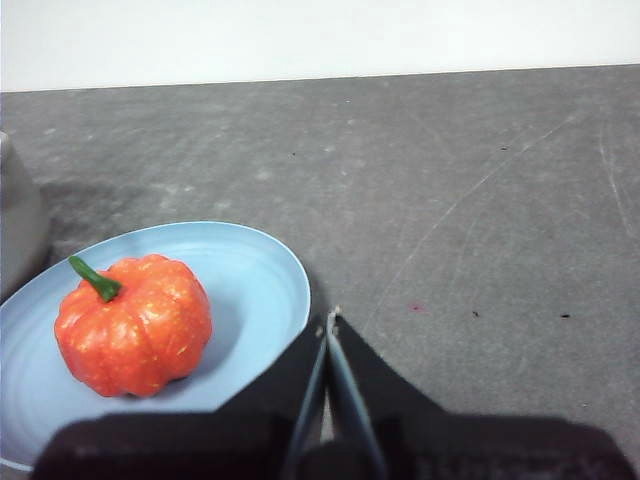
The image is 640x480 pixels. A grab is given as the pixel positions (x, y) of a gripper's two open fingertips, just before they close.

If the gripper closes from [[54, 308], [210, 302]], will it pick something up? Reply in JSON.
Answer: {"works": true}

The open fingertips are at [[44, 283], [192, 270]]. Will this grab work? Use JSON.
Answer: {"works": false, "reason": "slips"}

